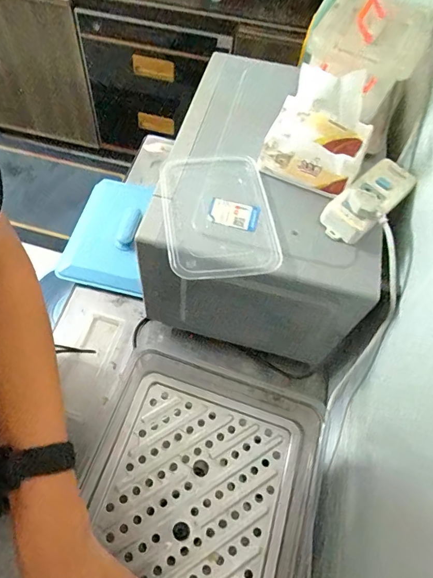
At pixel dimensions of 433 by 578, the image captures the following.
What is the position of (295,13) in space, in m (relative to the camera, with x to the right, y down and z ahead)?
(0.229, -0.807, 1.204)

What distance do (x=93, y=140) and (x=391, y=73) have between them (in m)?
1.624

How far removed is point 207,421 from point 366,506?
259 mm

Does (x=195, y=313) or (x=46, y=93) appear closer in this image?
(x=195, y=313)

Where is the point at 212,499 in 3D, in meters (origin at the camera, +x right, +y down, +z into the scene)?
(-0.005, 0.261, 0.500)

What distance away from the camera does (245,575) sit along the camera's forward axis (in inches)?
18.24

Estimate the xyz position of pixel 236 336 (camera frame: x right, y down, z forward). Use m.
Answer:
(0.033, 0.082, 0.702)

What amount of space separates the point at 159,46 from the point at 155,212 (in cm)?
112.4

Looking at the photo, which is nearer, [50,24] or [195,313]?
[195,313]

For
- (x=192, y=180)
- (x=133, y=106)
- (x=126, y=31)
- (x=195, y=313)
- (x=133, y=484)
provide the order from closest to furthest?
(x=133, y=484) < (x=192, y=180) < (x=195, y=313) < (x=126, y=31) < (x=133, y=106)

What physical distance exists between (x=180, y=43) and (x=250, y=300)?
3.821 feet

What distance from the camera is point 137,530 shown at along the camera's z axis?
47.7 cm

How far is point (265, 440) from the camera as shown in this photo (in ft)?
1.781

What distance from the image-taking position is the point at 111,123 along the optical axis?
1794 millimetres

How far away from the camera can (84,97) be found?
1.720 metres

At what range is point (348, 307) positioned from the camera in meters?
0.552

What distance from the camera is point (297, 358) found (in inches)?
28.48

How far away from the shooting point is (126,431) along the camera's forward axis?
542 mm

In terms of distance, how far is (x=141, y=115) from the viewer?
1.725 m

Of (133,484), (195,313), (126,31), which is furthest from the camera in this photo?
(126,31)

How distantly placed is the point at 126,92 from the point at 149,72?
0.601 ft

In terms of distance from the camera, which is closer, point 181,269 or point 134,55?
point 181,269

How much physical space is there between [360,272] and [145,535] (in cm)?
41.1
